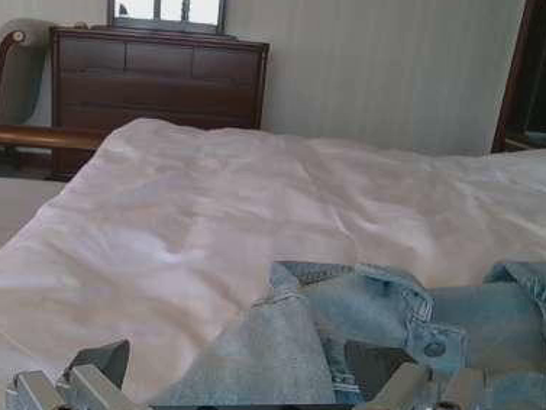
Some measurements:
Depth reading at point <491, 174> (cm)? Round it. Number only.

159

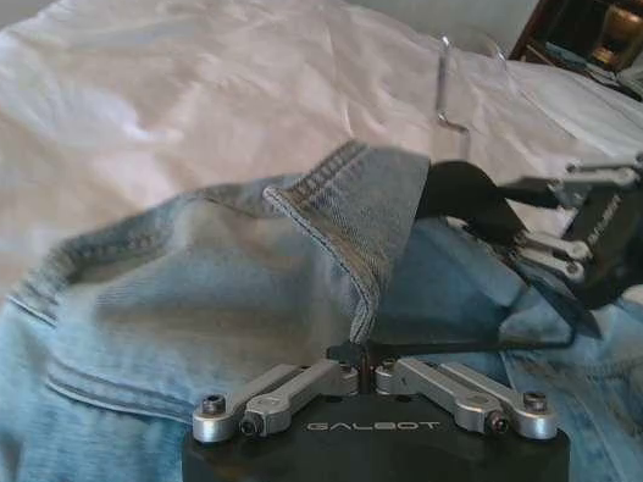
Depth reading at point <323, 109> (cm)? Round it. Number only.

70

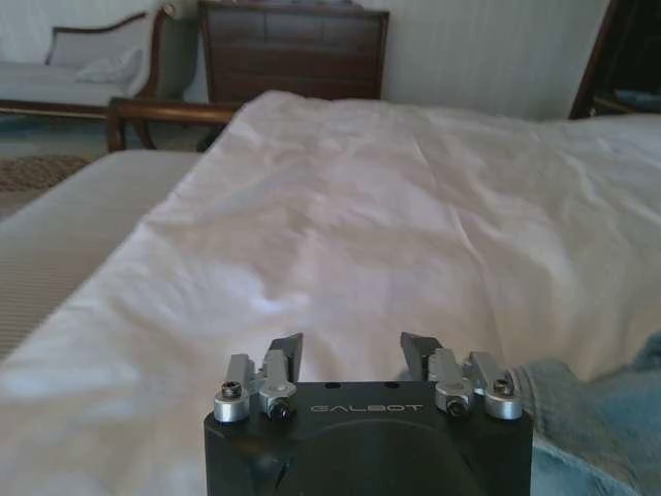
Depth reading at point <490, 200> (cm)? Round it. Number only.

69

